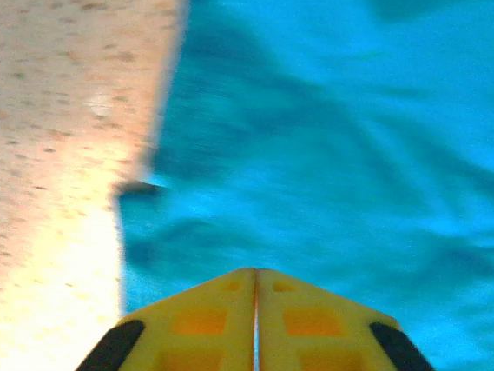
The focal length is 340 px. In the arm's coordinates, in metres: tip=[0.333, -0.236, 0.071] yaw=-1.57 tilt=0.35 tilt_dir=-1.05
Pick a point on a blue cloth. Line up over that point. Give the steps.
Blue cloth: pixel (344, 142)
Spot straight below the gripper: (216, 206)
Error right in the picture ≈ 0.056 m
Error up in the picture ≈ 0.025 m
Picture right, in the arm's axes = (cos(yaw), sin(yaw)) = (cos(-1.57), sin(-1.57)) = (0.001, -1.000)
Picture up, in the arm's axes = (-sin(yaw), cos(yaw)) = (1.000, 0.001)
Move = error right × picture right + error up × picture up = 0.056 × (0.001, -1.000) + 0.025 × (1.000, 0.001) = (0.025, -0.056) m
New position = tip + move = (0.333, -0.236) + (0.025, -0.056) = (0.358, -0.292) m
Length of the move = √(0.025² + (-0.056)²) = 0.061 m
Lined up already (within 0.02 m)? 0.061 ≥ 0.02, so no
